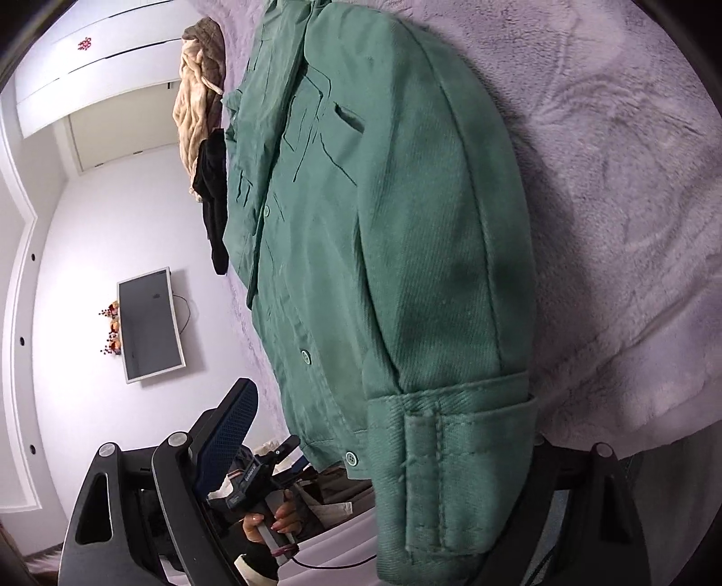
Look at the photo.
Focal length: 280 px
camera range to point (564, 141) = 59 millimeters.
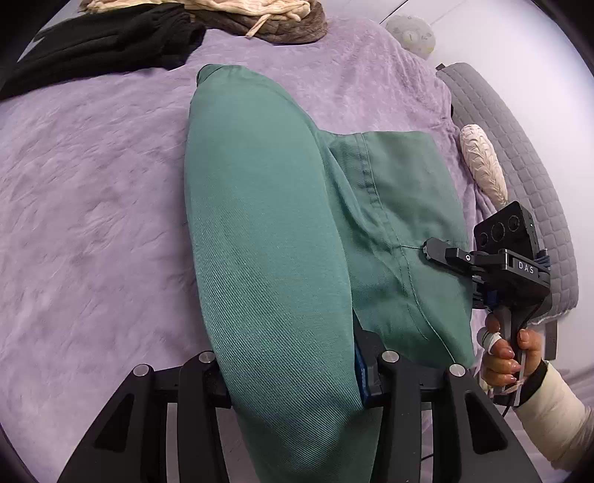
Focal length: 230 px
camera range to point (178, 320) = 175 millimeters.
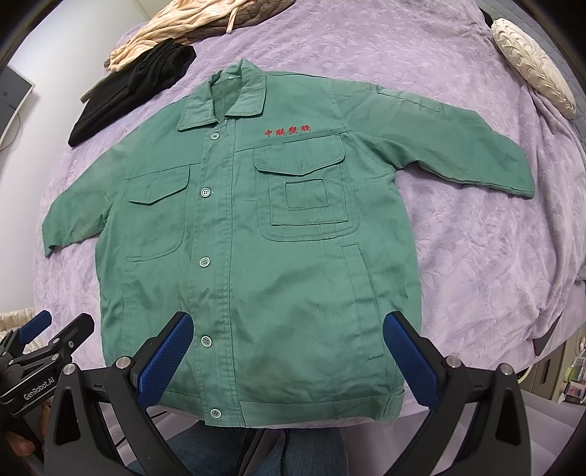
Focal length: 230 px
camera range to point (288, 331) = 252 millimeters.
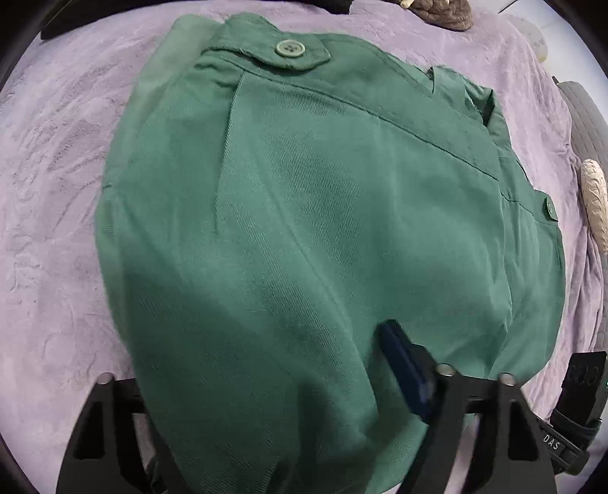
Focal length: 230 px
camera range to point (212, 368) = 72 millimeters.
